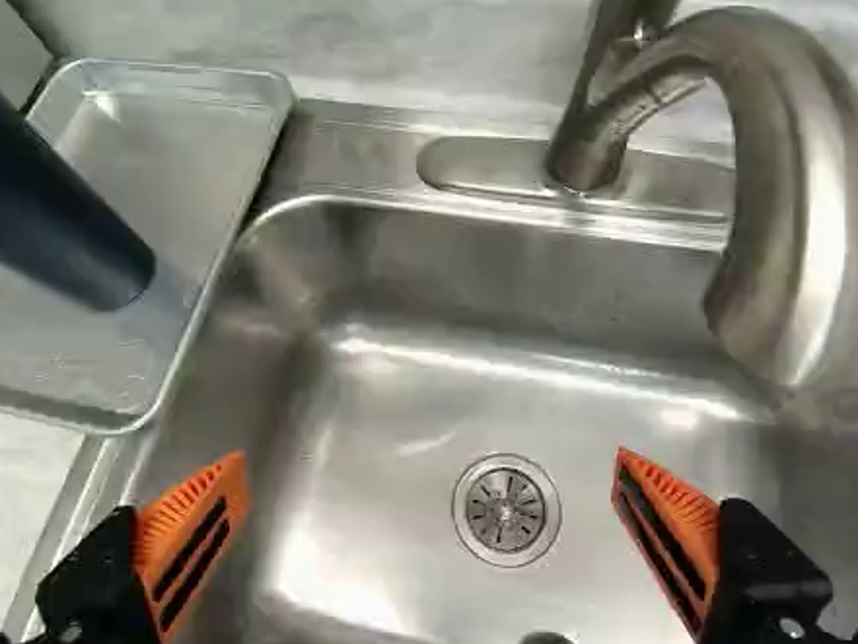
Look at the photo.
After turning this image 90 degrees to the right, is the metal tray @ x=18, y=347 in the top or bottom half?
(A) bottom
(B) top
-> B
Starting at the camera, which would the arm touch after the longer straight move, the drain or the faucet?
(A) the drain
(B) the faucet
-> A
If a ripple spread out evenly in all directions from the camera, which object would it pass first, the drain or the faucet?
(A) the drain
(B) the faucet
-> B
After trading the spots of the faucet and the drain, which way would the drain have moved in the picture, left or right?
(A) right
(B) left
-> A
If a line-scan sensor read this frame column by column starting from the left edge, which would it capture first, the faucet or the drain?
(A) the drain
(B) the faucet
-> A
